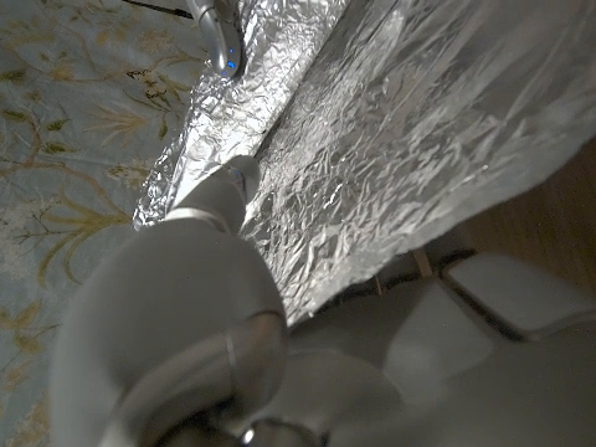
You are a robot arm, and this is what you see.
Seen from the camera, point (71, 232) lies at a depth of 0.430m.
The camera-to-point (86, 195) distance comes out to 0.464m.
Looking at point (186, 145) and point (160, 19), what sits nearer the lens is point (186, 145).
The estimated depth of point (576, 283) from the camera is 0.138m.
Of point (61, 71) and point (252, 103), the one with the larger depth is point (61, 71).
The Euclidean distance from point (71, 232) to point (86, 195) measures 0.063m.
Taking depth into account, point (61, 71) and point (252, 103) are 0.616m apart.
